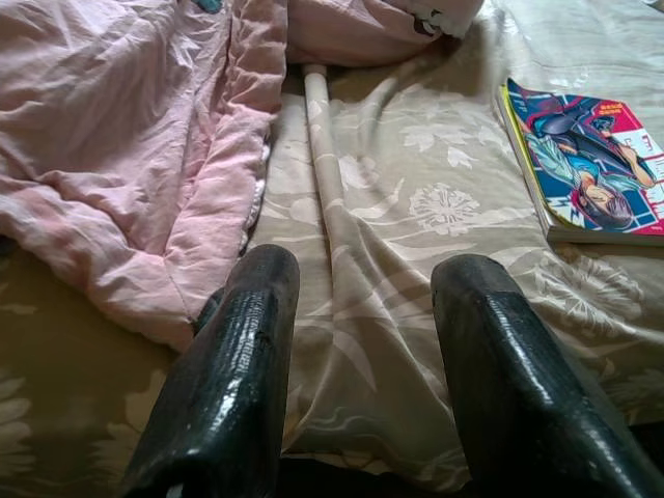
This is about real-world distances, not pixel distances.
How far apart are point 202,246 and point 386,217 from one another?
0.475 feet

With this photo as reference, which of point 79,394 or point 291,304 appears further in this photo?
point 79,394

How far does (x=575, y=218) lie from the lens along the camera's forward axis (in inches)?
13.22

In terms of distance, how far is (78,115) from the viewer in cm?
27.1

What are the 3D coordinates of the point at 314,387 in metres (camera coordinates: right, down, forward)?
(-0.012, 0.091, 0.271)

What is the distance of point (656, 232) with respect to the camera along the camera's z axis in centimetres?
33.5

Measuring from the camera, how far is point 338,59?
0.442m

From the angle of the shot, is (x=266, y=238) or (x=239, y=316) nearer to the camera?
(x=239, y=316)

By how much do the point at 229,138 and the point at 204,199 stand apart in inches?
2.49

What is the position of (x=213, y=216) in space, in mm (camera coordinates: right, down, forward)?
(-84, -22, 294)

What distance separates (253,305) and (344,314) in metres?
0.212

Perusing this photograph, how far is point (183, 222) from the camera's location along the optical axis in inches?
11.29

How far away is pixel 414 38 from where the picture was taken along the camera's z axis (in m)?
0.461

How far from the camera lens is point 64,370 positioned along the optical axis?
0.813ft

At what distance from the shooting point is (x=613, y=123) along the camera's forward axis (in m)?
0.434

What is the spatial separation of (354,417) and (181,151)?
9.06 inches

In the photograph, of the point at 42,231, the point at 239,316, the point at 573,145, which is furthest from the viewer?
the point at 573,145

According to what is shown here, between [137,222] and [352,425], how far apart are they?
0.658 ft

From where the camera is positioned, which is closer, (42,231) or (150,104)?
(42,231)

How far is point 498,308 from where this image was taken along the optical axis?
0.229ft

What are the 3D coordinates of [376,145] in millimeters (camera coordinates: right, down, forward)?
(41, -96, 392)

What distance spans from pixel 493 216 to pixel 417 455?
7.92 inches

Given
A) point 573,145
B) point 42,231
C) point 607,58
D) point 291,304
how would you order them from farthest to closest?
point 607,58
point 573,145
point 42,231
point 291,304
